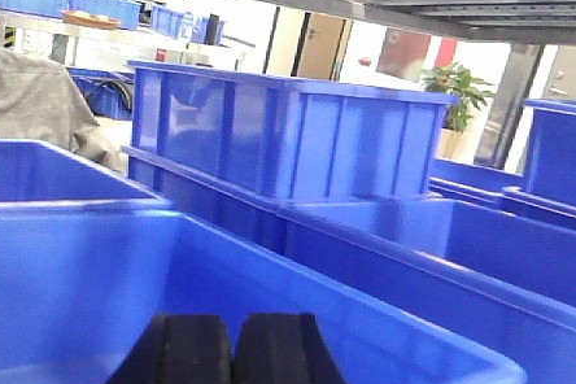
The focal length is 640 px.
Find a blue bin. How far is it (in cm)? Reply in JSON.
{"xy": [300, 139], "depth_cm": 83.3}
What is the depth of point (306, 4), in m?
1.282
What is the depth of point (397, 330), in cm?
46.7
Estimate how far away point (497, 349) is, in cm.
56.1
